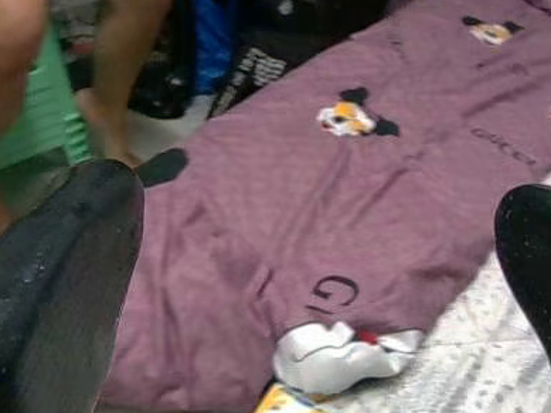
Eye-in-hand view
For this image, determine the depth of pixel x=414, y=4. ~118.5cm
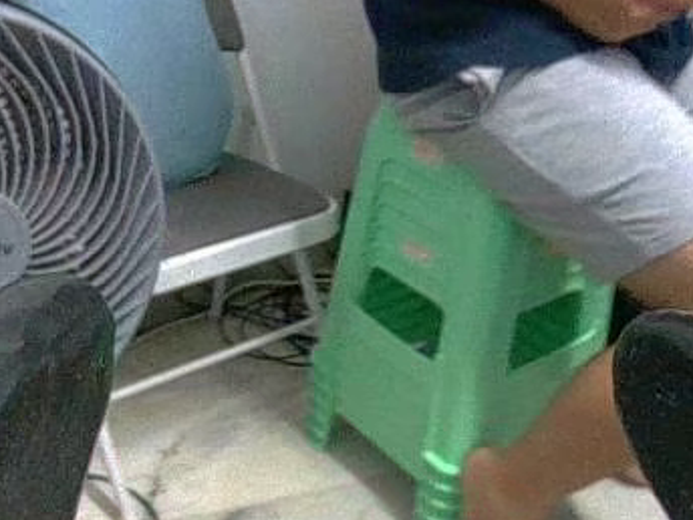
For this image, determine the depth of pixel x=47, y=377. ~7.5cm
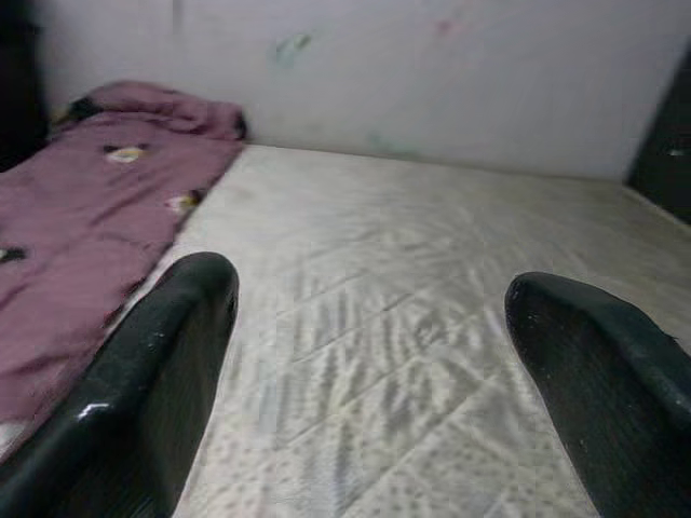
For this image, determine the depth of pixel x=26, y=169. ~94.1cm
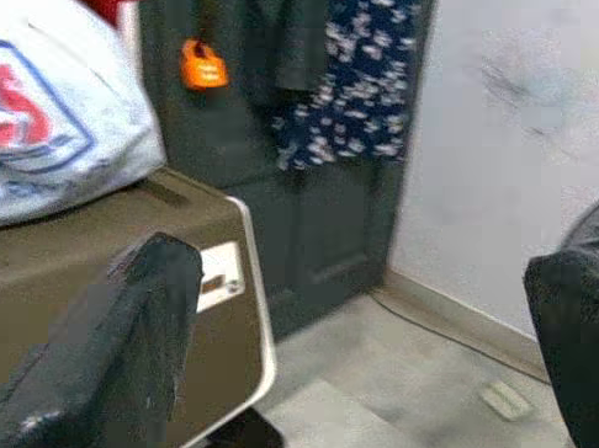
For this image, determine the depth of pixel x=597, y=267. ~8.2cm
